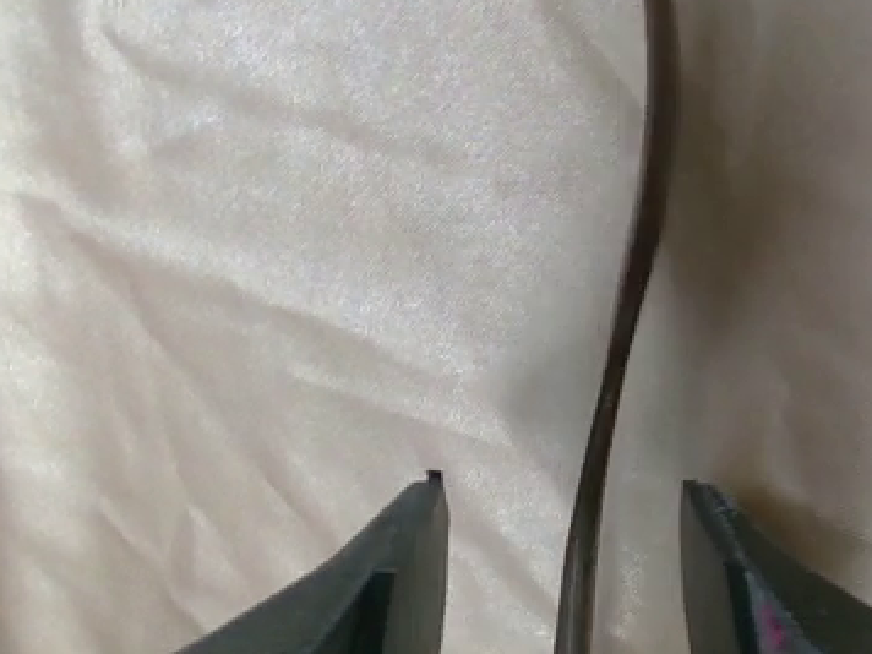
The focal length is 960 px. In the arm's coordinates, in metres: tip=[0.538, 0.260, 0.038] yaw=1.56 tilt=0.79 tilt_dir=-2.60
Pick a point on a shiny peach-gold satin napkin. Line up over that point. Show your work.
Shiny peach-gold satin napkin: at (219, 101)
Spot straight below the gripper: (609, 476)
Error right in the image ≈ -0.081 m
Error up in the image ≈ 0.064 m
Image right, in the arm's axes = (cos(yaw), sin(yaw)) = (cos(1.56), sin(1.56)) = (0.011, 1.000)
Image up, in the arm's axes = (-sin(yaw), cos(yaw)) = (-1.000, 0.011)
Move = error right * image right + error up * image up = -0.081 * (0.011, 1.000) + 0.064 * (-1.000, 0.011) = (-0.065, -0.080) m
Target = tip + move = (0.538, 0.260) + (-0.065, -0.080) = (0.473, 0.180) m
Distance to move = sqrt((-0.065)^2 + (-0.080)^2) = 0.103 m
Lined up to begin with (within 0.02 m)? 0.103 >= 0.02, so no
